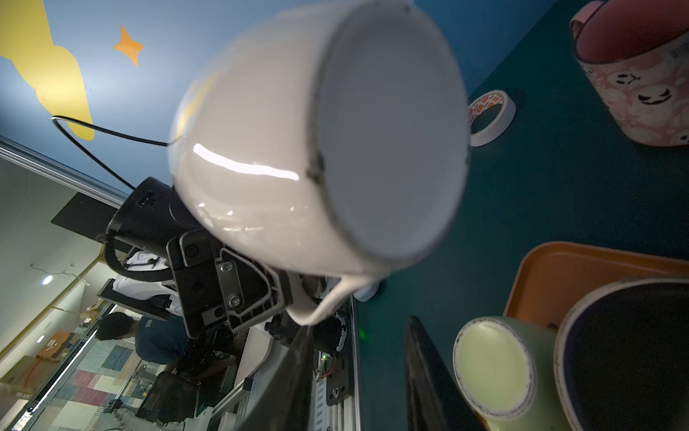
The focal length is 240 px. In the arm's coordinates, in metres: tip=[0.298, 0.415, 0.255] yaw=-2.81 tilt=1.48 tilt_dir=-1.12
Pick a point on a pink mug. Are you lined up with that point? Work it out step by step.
Pink mug: pixel (630, 35)
Where the gripper would land if it went straight down: (523, 412)
Gap right in the image ≈ 0.220 m
Gap up in the image ≈ 0.194 m
Image right, in the arm's axes = (cos(yaw), sin(yaw)) = (cos(-2.81), sin(-2.81)) = (-0.946, -0.326)
Image up, in the arm's axes = (-sin(yaw), cos(yaw)) = (0.326, -0.946)
Move = gap right * image right + gap up * image up = 0.220 * (-0.946, -0.326) + 0.194 * (0.326, -0.946) = (-0.145, -0.255) m
Target = tip + move = (0.298, 0.415) + (-0.145, -0.255) = (0.153, 0.160) m
Length of the move = sqrt((-0.145)^2 + (-0.255)^2) = 0.293 m
Lined up (within 0.02 m)? 0.293 >= 0.02, so no
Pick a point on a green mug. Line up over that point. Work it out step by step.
Green mug: pixel (503, 347)
Where the gripper would land if it went straight down: (523, 412)
Gap right in the image ≈ 0.007 m (as if seen from straight overhead; perspective puts the point's pixel left of the landing spot)
Gap up in the image ≈ 0.032 m
Image right, in the arm's axes = (cos(yaw), sin(yaw)) = (cos(-2.81), sin(-2.81)) = (-0.946, -0.326)
Image up, in the arm's axes = (-sin(yaw), cos(yaw)) = (0.326, -0.946)
Move = gap right * image right + gap up * image up = 0.007 * (-0.946, -0.326) + 0.032 * (0.326, -0.946) = (0.004, -0.033) m
Target = tip + move = (0.298, 0.415) + (0.004, -0.033) = (0.302, 0.382) m
Length of the move = sqrt(0.004^2 + (-0.033)^2) = 0.033 m
Lined up to begin with (within 0.02 m)? 0.033 >= 0.02, so no
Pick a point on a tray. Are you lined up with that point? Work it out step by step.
Tray: pixel (563, 270)
Where the gripper would land if it went straight down: (523, 412)
Gap right in the image ≈ 0.061 m
Gap up in the image ≈ 0.110 m
Image right, in the arm's axes = (cos(yaw), sin(yaw)) = (cos(-2.81), sin(-2.81)) = (-0.946, -0.326)
Image up, in the arm's axes = (-sin(yaw), cos(yaw)) = (0.326, -0.946)
Move = gap right * image right + gap up * image up = 0.061 * (-0.946, -0.326) + 0.110 * (0.326, -0.946) = (-0.022, -0.124) m
Target = tip + move = (0.298, 0.415) + (-0.022, -0.124) = (0.276, 0.291) m
Length of the move = sqrt((-0.022)^2 + (-0.124)^2) = 0.126 m
Lined up (within 0.02 m)? 0.126 >= 0.02, so no
